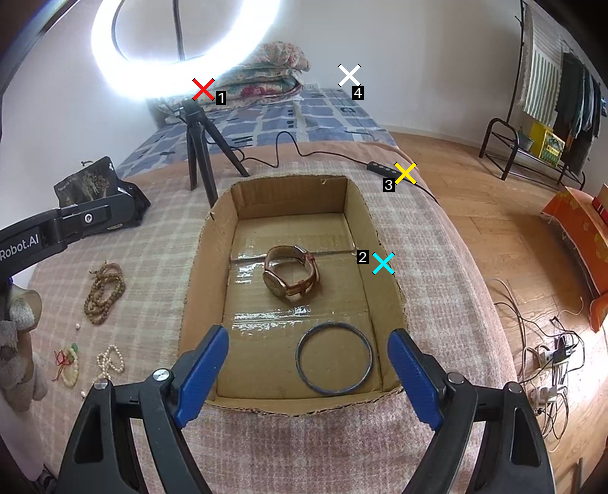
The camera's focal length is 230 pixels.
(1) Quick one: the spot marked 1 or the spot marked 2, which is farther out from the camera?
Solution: the spot marked 1
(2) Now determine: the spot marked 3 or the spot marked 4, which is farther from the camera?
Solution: the spot marked 4
